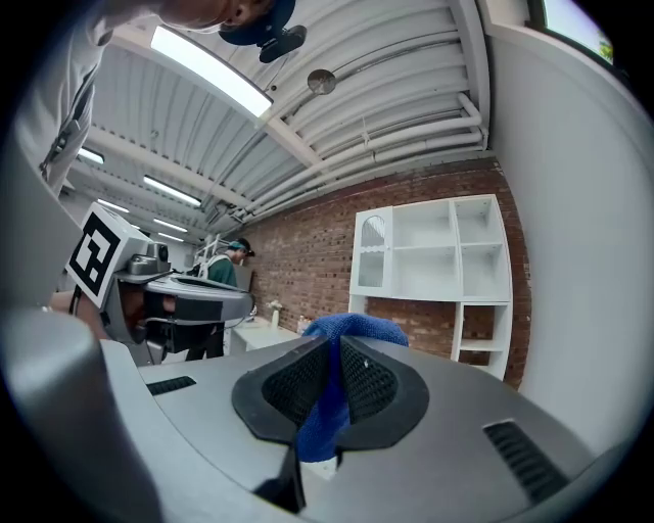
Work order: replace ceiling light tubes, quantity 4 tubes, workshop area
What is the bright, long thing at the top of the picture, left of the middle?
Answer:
A ceiling light
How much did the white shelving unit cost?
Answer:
The photo doesn't show what the shelving unit cost, so I can't tell.
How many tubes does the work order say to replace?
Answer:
The work order says to replace 4 tubes.
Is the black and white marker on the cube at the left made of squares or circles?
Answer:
Squares
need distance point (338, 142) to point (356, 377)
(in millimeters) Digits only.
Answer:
2001
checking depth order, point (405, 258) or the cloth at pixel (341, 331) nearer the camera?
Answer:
cloth at pixel (341, 331)
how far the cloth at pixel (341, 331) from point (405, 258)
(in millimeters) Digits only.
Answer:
1158
